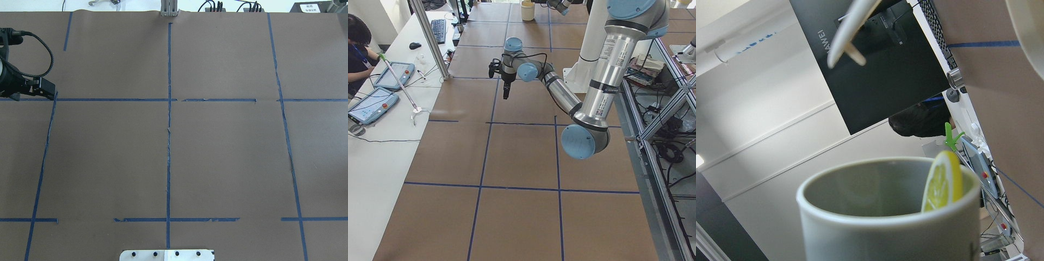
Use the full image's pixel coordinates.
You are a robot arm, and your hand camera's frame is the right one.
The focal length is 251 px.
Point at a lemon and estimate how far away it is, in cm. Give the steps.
Location: (943, 182)
Endpoints: (926, 180), (963, 185)
Apparent size = sqrt((963 - 926)**2 + (185 - 180)**2) = 37 px
Physical size ~ 1.9 cm
Distance from the camera = focal length * physical size / apparent size = 251 * 1.9 / 37 = 12.9 cm
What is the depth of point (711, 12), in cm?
172.7
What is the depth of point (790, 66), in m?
2.488
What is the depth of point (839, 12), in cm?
73.0
